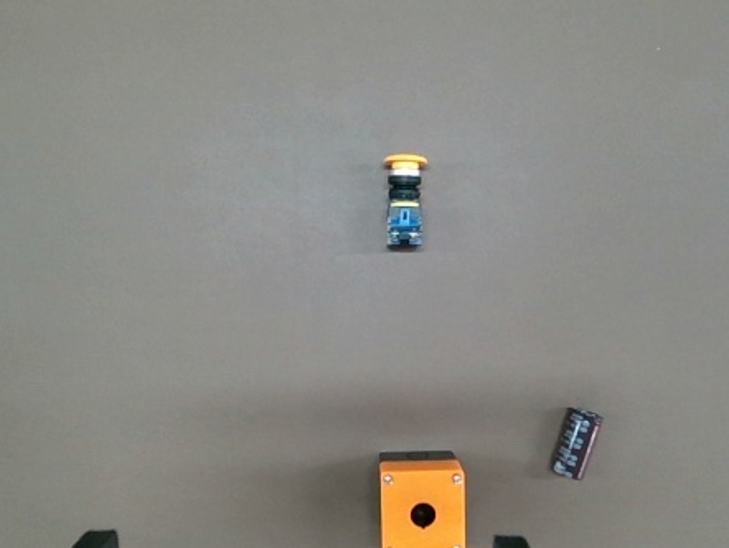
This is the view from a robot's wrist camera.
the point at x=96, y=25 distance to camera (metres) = 0.60
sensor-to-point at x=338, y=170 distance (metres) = 0.60
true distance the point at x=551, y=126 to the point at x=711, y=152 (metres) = 0.15
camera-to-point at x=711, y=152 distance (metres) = 0.60
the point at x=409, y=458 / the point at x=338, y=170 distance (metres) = 0.27
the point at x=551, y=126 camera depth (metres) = 0.60
